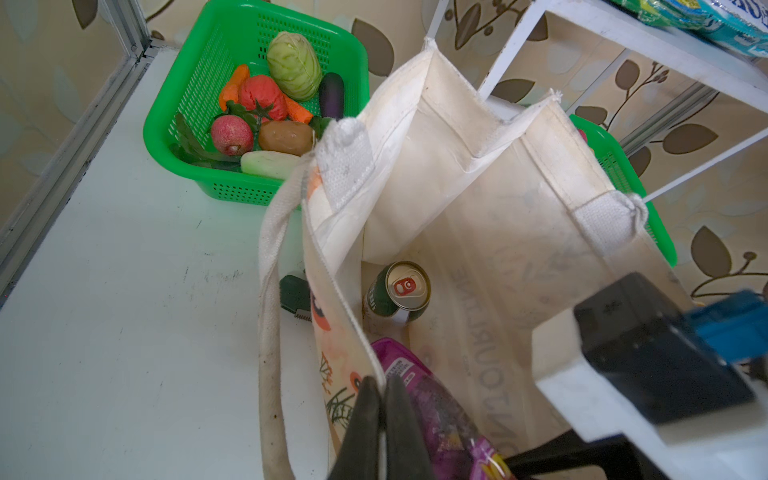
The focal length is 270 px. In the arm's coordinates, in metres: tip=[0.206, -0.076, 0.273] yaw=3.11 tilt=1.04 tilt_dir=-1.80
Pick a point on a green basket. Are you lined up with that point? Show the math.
Green basket: pixel (174, 137)
Going straight down, the gripper lands at: (306, 409)
Gap right in the image ~ -0.201 m
Gap up in the image ~ 0.267 m
Image right, in the arm's axes = (cos(yaw), sin(yaw)) = (cos(3.11), sin(3.11)) = (-1.000, 0.032)
Image up, in the arm's axes = (-sin(yaw), cos(yaw)) = (-0.032, -1.000)
Move = gap right * image right + gap up * image up = -0.201 * (-1.000, 0.032) + 0.267 * (-0.032, -1.000) = (0.192, -0.273) m
Target = tip + move = (0.206, -0.076) + (0.192, -0.273) = (0.398, -0.349) m
Distance to move = sqrt(0.192**2 + (-0.273)**2) = 0.334 m
Lined up (within 0.02 m)? 0.334 >= 0.02, so no
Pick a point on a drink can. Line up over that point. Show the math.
Drink can: pixel (401, 291)
Going straight down, the gripper lands at: (306, 409)
Gap right in the image ~ 0.075 m
Gap up in the image ~ 0.101 m
Image right, in the arm's axes = (cos(yaw), sin(yaw)) = (cos(3.11), sin(3.11)) = (-1.000, 0.032)
Image up, in the arm's axes = (-sin(yaw), cos(yaw)) = (-0.032, -1.000)
Move = gap right * image right + gap up * image up = 0.075 * (-1.000, 0.032) + 0.101 * (-0.032, -1.000) = (-0.078, -0.099) m
Target = tip + move = (0.206, -0.076) + (-0.078, -0.099) = (0.128, -0.175) m
Distance to move = sqrt((-0.078)**2 + (-0.099)**2) = 0.126 m
Lined up already (within 0.02 m)? 0.126 >= 0.02, so no
